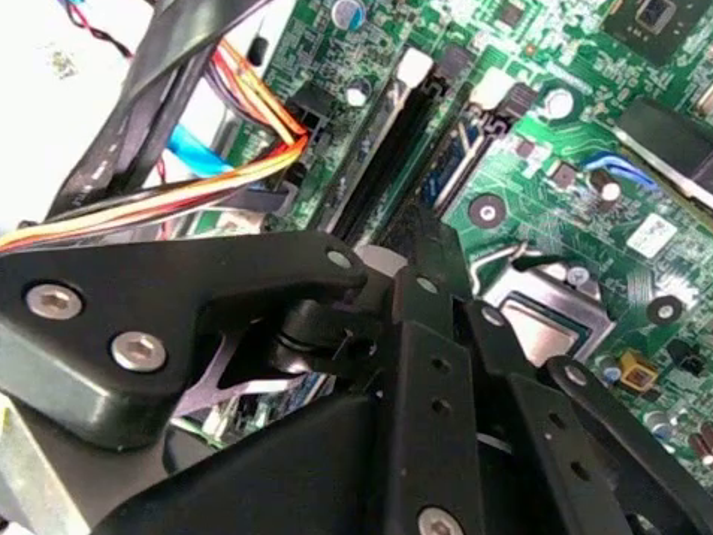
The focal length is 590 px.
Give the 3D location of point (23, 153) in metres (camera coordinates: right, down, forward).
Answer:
(-0.114, -0.039, 0.207)

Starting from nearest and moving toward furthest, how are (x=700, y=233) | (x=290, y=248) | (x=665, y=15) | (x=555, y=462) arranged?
(x=555, y=462)
(x=290, y=248)
(x=665, y=15)
(x=700, y=233)

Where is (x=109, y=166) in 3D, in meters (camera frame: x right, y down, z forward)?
(-0.055, -0.022, 0.134)

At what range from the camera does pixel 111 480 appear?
6.9cm

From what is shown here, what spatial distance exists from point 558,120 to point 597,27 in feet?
0.087

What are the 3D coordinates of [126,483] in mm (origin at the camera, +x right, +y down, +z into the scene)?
(-27, 25, 69)

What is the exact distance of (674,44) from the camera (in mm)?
162

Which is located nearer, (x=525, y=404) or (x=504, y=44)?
(x=525, y=404)

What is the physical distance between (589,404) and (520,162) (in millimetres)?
90

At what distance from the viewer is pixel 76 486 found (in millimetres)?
66

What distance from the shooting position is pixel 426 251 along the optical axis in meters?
0.152

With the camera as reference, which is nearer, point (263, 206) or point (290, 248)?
point (290, 248)

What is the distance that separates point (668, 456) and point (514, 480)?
40 mm

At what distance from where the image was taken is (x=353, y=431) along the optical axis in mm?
84

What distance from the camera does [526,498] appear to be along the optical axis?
0.085 m

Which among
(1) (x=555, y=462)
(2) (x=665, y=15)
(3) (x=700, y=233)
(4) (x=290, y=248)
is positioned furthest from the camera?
(3) (x=700, y=233)

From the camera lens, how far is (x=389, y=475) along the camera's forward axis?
7.0 centimetres

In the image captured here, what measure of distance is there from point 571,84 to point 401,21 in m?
0.052

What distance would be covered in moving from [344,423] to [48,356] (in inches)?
1.55

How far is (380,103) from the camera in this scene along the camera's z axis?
16.6 cm

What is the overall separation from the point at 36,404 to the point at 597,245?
0.560 ft

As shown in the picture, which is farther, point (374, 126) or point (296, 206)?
point (296, 206)

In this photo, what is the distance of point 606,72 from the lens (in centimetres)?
16.7
